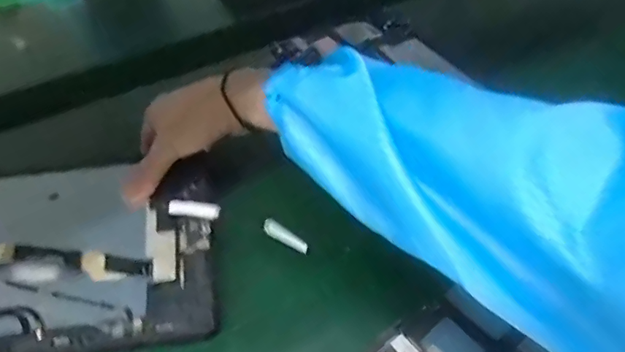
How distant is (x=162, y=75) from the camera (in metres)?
0.622

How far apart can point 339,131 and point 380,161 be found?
33mm

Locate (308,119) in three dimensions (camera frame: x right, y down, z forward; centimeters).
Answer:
(-0.2, -3.5, 31.2)

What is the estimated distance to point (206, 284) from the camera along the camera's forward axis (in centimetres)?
35.2

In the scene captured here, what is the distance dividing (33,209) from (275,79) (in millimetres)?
214

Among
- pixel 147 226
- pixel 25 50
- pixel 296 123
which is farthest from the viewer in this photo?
pixel 25 50

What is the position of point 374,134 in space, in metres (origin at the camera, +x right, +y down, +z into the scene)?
(0.034, -0.023, 0.281)

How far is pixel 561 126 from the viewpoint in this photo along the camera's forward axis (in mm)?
250

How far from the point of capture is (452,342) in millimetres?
320

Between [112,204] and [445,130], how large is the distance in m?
0.256

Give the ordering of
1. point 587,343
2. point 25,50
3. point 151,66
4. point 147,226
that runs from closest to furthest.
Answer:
point 587,343, point 147,226, point 151,66, point 25,50

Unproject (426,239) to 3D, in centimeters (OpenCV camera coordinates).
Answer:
(5.9, 3.3, 26.6)

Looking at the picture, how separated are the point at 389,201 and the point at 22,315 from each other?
0.253m

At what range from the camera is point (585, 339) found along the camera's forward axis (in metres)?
0.236

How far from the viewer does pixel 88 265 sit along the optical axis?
1.144 feet

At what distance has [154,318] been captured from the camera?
0.337 m

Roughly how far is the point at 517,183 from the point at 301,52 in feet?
1.109

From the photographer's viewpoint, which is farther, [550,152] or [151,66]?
[151,66]

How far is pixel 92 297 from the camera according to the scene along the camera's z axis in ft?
1.126

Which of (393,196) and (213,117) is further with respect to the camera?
(213,117)

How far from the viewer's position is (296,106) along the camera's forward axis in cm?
31.6

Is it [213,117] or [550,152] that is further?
[213,117]

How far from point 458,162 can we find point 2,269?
12.29 inches
